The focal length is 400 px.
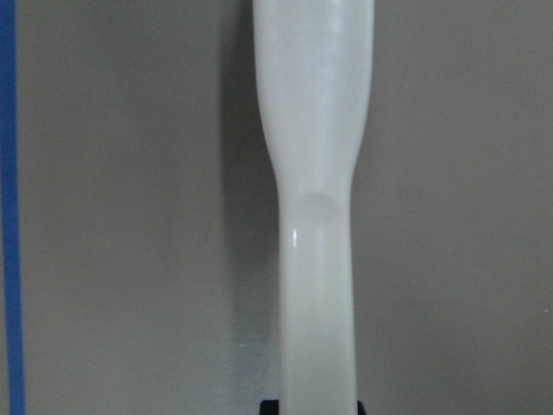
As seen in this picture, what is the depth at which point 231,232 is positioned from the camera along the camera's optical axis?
25.7 cm

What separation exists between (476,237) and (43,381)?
0.307m

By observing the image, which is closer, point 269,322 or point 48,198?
point 48,198

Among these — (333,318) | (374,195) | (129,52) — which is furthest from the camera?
(374,195)

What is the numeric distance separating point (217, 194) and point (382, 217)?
10.9 centimetres

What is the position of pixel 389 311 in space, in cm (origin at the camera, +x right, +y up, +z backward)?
(7.8, -7.3, -27.8)

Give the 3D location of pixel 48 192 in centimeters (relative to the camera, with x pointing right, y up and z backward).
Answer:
(-13.9, 0.8, -24.2)

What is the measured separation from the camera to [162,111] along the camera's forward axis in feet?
0.785

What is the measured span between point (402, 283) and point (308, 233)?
17.1cm

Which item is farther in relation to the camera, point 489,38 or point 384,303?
point 384,303

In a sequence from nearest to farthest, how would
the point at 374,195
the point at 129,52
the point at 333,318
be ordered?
the point at 333,318 → the point at 129,52 → the point at 374,195

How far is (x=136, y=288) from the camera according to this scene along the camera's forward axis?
0.260 metres

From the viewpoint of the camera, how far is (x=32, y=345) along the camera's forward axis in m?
0.260

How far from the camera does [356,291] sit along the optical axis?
0.895 ft

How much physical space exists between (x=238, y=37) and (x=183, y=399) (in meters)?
0.241

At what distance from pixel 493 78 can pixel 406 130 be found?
62 mm

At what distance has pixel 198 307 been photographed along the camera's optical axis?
0.266 meters

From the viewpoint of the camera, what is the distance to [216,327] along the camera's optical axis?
27.0cm

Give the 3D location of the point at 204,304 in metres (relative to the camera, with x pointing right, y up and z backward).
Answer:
(-0.049, -0.066, -0.266)

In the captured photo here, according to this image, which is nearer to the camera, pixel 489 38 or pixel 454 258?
pixel 489 38

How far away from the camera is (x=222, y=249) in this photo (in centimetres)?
25.9

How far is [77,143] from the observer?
0.782 feet

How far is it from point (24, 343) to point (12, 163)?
11.7 cm
